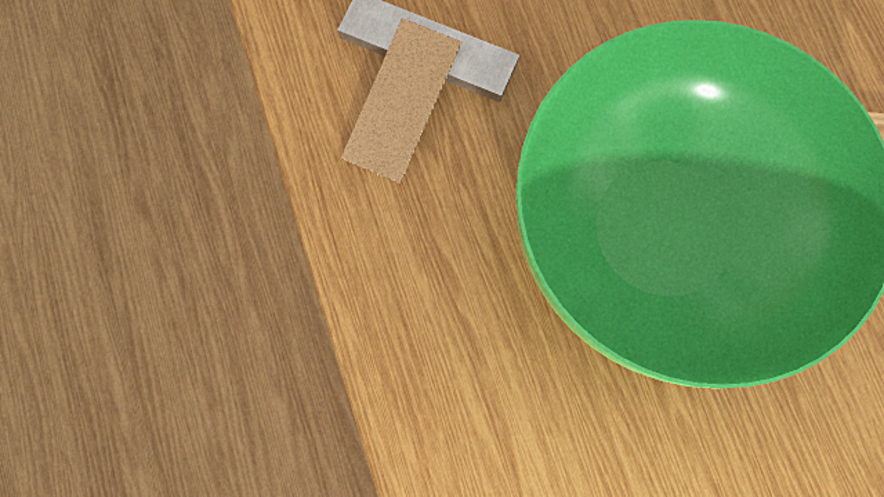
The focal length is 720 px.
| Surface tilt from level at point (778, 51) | 87° |
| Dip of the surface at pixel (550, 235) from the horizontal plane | 39° |
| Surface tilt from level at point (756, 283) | 29° |
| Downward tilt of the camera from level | 78° |
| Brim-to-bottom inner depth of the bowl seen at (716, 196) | 0.085 m |
